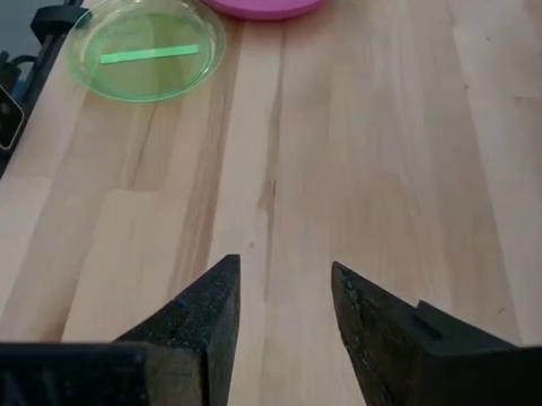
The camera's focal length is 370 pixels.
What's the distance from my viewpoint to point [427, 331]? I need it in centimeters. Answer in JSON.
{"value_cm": 6.5}
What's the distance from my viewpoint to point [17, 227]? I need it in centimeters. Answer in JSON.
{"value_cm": 27.3}
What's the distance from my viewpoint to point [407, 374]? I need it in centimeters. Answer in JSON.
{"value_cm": 6.6}
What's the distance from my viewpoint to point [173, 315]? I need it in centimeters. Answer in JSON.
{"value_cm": 6.8}
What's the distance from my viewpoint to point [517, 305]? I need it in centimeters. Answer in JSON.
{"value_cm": 28.6}
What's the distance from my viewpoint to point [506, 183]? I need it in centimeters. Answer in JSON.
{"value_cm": 33.5}
